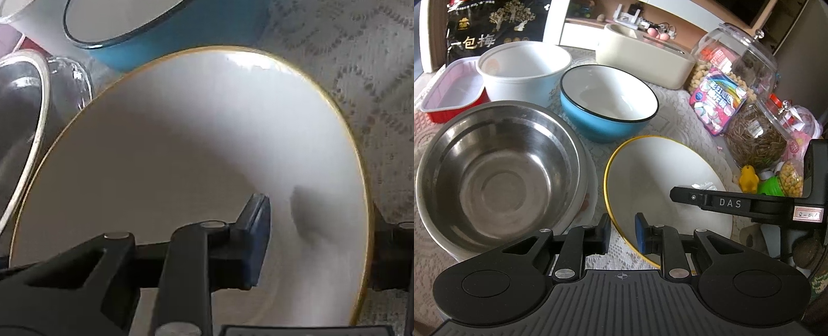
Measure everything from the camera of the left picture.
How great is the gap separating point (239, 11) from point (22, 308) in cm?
17.9

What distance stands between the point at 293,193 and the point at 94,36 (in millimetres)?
166

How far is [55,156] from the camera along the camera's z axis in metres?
0.173

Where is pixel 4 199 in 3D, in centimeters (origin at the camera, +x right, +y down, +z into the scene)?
(-16.0, 2.9, 31.7)

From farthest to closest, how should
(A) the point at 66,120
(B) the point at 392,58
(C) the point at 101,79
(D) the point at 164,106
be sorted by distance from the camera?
(C) the point at 101,79, (A) the point at 66,120, (B) the point at 392,58, (D) the point at 164,106

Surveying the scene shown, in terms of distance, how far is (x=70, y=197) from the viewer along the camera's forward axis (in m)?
0.174

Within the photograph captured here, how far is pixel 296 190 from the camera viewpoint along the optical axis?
135 mm

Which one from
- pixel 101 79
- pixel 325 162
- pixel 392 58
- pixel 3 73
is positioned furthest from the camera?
pixel 101 79

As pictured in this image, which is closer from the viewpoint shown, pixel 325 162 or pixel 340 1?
pixel 325 162

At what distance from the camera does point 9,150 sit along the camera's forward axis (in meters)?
0.328

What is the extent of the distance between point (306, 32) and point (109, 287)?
0.205 m

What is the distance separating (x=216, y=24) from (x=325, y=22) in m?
0.072

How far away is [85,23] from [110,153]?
11.8 cm

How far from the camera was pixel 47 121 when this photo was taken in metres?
0.227

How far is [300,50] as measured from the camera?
0.775 ft

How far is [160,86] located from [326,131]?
0.233 feet

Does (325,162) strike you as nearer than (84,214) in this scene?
Yes

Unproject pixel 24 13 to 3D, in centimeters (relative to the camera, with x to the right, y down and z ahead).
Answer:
(-14.0, -10.6, 28.9)

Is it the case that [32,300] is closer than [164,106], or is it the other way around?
[32,300]

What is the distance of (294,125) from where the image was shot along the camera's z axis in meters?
0.131

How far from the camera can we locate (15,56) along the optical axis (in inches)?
11.20

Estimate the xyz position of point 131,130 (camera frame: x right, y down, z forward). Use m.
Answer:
(-0.030, -0.014, 0.172)

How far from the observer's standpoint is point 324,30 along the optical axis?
23.4cm
